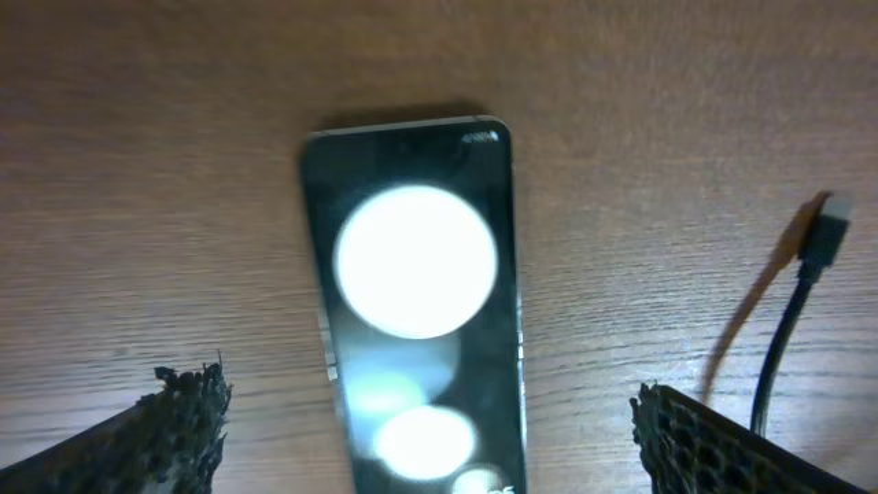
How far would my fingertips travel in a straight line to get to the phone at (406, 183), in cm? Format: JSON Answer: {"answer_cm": 7.8}
